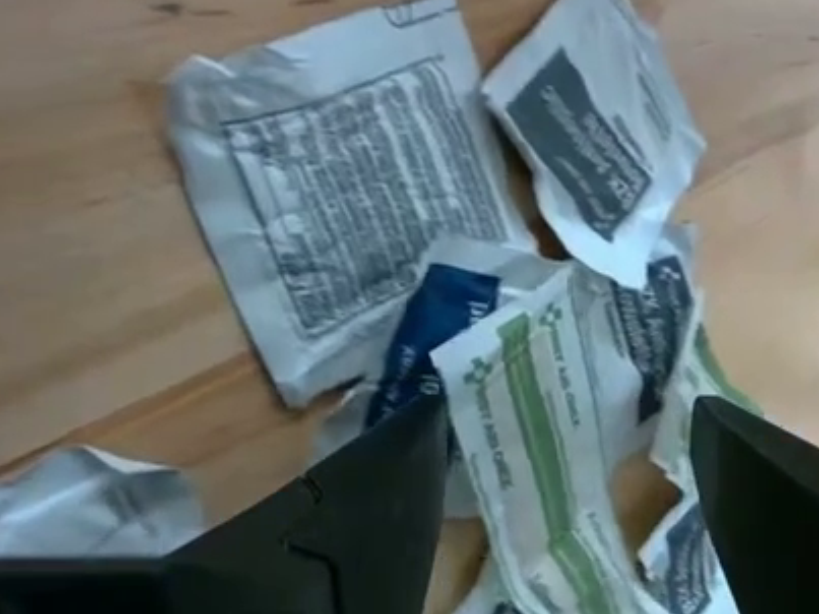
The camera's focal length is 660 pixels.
Whether the white packet at 334,141 is to the gripper's right.
Answer:
no
To get the white packet at 334,141 straight ahead of the gripper, up or down in its camera view?
Answer:
The answer is up.
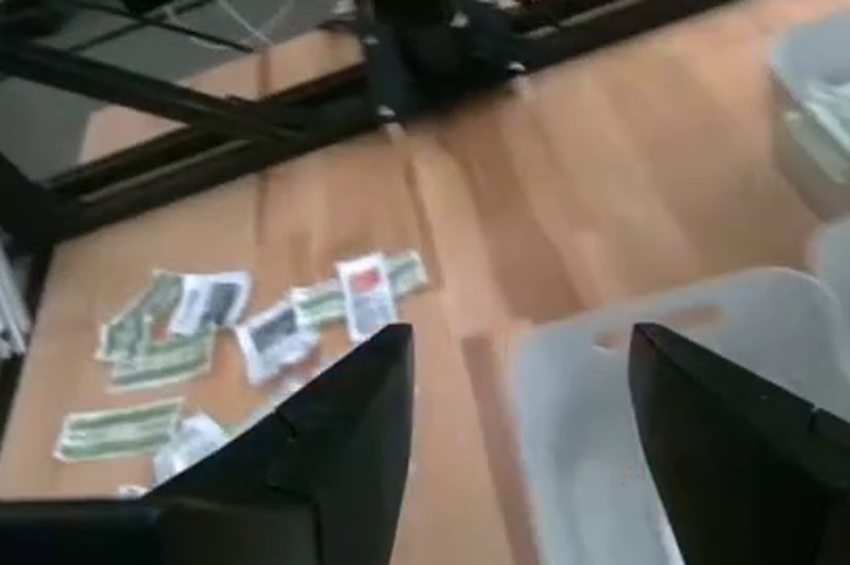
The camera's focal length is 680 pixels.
Whether the small white packet at 363,273 is to the gripper's right.
Answer:
no
